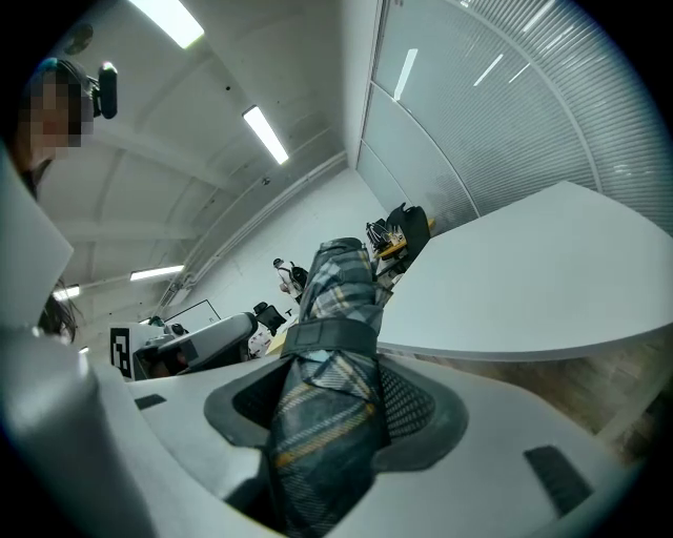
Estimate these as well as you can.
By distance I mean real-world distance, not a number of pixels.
distance from the spot at (280, 344) to the spot at (376, 239) is roughly 1.7 metres
Seen from the camera, of the spot at (439, 177) and the spot at (266, 169) the further one is the spot at (266, 169).
Measured from the camera, the closer of the spot at (435, 222) and the spot at (280, 344) is the spot at (280, 344).
